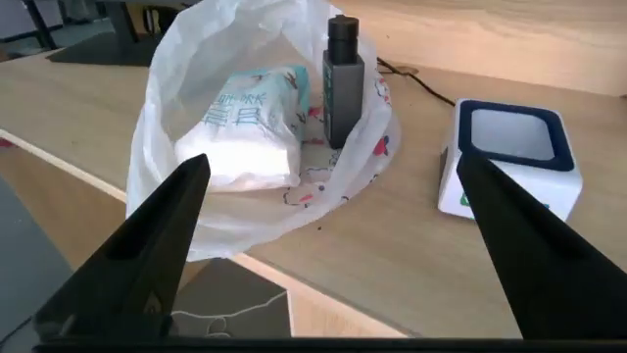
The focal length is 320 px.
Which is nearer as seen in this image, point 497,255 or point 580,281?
point 580,281

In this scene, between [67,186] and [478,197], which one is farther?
[67,186]

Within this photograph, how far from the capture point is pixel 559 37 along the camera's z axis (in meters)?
0.46

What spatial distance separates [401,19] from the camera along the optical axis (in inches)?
21.58

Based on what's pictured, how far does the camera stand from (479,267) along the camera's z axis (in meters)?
0.26

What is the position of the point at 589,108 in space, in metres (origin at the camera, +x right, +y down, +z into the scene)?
(0.399, -0.099, 0.456)

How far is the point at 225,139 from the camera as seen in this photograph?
0.893 ft

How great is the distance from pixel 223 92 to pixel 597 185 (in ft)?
1.34

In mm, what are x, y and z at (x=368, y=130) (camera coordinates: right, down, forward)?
(57, -46, 323)

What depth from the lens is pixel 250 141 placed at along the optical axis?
271mm

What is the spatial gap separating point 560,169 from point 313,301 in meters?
0.22

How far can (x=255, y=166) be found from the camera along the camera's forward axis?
27.4 centimetres

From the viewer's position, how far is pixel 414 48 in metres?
0.56

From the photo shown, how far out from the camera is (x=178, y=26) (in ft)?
1.00

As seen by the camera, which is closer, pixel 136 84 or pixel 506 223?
pixel 506 223

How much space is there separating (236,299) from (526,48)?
3.709 ft

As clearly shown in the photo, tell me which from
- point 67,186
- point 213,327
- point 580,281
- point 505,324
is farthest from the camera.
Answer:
point 213,327

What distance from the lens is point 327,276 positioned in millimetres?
255

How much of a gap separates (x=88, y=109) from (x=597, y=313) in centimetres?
55.7

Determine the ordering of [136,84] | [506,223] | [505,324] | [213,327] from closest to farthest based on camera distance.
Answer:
[506,223] → [505,324] → [136,84] → [213,327]

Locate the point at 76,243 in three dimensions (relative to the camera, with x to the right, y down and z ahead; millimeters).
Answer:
(-662, 188, 895)

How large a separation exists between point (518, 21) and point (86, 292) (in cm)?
60.0
